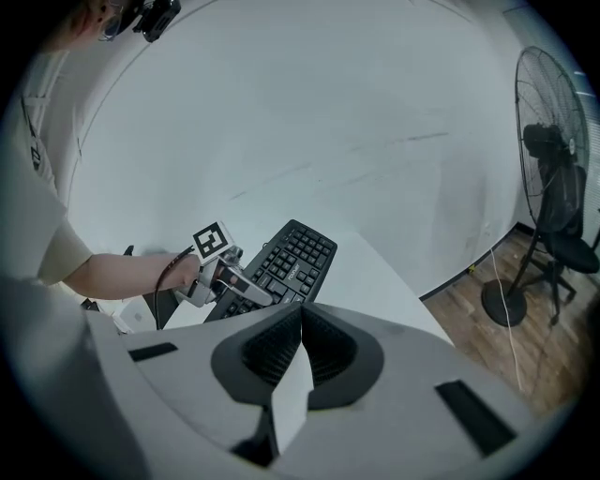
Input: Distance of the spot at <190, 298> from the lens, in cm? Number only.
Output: 21.8
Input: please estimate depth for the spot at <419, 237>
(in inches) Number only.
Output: 23.7
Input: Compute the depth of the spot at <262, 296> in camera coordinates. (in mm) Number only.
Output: 238
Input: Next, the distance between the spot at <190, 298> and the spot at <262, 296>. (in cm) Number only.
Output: 14.2
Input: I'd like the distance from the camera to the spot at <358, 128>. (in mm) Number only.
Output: 406
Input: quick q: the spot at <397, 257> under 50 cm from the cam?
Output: No.
